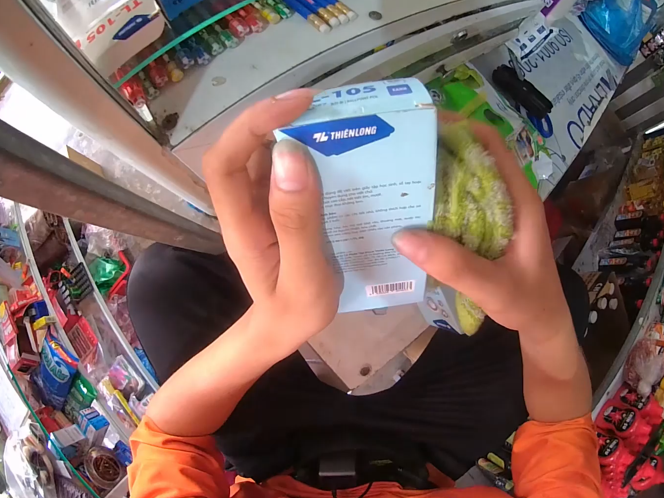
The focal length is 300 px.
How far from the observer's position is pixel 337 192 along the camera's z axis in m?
0.133

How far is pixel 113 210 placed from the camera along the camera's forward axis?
4.98 inches

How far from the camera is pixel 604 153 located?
4.097 ft

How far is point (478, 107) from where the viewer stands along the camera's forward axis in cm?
31.8

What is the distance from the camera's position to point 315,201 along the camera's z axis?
0.124m

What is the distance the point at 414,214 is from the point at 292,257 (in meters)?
0.061

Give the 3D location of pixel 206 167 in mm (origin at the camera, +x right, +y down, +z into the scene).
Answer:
(-51, -33, 112)

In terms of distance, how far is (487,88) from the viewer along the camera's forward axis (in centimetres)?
33.0

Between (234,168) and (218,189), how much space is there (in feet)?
0.041

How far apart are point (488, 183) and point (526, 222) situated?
3.7cm

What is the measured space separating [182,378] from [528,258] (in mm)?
282

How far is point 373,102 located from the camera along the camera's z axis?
0.105 meters

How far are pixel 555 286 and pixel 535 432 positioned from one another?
8.90 inches

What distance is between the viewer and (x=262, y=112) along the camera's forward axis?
0.101m

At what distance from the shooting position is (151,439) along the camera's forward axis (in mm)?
215

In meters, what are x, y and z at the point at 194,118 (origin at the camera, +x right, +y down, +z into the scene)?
(-0.083, -0.077, 0.157)

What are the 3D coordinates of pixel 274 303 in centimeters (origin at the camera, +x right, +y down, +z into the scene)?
(-3.0, 2.8, 15.3)

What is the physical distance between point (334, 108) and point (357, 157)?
0.023 metres
